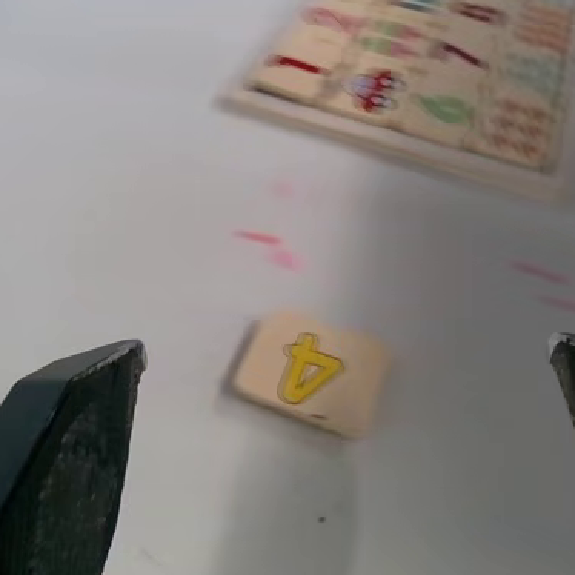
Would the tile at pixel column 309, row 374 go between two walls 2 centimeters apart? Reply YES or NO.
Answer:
NO.
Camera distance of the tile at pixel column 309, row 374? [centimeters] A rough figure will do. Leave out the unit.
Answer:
16
